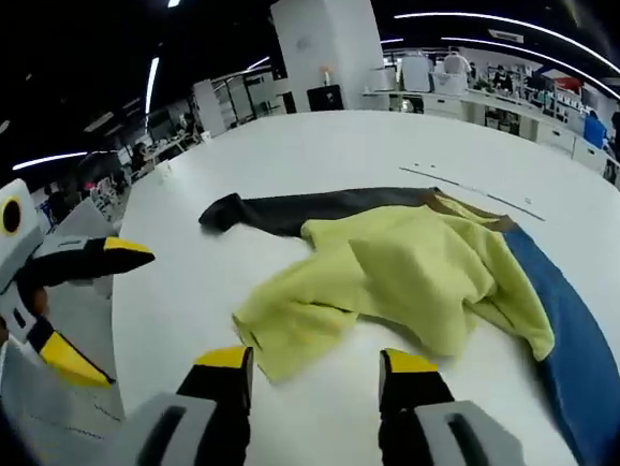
Tell me the distance between the camera and pixel 456,241.
=> Pixel 456,241 sits about 15.3 centimetres away.
Check: pixel 296,363 nearer than 7 centimetres to camera? Return a boolean.
=> False
distance camera pixel 340,168
=> The depth is 44.7 centimetres.
Has pixel 246,312 got more than 31 centimetres of space between it and the camera? Return a boolean.
=> False
Let me know the depth of pixel 298,70.
=> Roughly 254.5 centimetres.
Depth reading at pixel 124,295?
=> Looks like 28.8 centimetres.
So how far away from us is pixel 426,332 in this picture?
=> Approximately 14.0 centimetres.
Kindly provide the distance between pixel 426,332 and pixel 456,241.
=> Around 7.5 centimetres.
